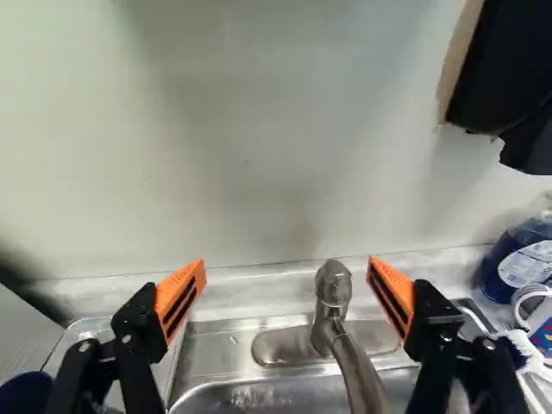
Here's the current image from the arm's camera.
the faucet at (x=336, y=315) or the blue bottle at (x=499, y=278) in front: The faucet
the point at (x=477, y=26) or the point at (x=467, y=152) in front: The point at (x=477, y=26)
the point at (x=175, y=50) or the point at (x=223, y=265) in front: The point at (x=175, y=50)
